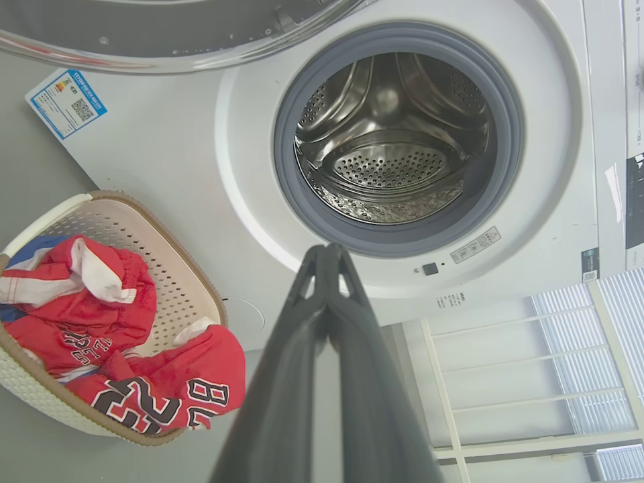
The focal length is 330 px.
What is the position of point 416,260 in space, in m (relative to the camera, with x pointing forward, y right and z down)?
(0.557, 0.161, 0.033)

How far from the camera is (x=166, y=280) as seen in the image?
546mm

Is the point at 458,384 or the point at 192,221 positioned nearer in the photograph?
the point at 192,221

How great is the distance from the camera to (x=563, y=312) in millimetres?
1772

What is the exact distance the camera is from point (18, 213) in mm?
459

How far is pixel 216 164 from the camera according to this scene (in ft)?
1.595

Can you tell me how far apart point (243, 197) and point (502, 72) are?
1.314ft

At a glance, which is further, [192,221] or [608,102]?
[192,221]

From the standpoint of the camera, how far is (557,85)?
0.369 m

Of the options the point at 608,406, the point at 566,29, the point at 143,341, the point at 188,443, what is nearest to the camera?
the point at 566,29

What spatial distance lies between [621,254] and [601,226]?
7.5cm

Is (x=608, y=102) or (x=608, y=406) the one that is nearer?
(x=608, y=102)

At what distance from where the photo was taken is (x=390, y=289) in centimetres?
59.1

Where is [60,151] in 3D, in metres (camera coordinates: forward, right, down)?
(0.535, -0.422, -0.146)

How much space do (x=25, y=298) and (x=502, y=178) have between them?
606 millimetres

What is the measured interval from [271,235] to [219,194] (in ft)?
0.348

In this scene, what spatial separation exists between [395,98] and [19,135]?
0.703 m

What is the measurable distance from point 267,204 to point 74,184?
1.025 feet

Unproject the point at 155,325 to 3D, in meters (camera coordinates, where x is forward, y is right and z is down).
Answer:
(0.559, -0.276, 0.138)

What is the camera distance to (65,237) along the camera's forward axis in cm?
42.6

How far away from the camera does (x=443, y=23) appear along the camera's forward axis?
0.362m

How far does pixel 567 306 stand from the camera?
176.5 cm

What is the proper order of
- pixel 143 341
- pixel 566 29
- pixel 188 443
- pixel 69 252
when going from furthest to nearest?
pixel 188 443 → pixel 143 341 → pixel 69 252 → pixel 566 29
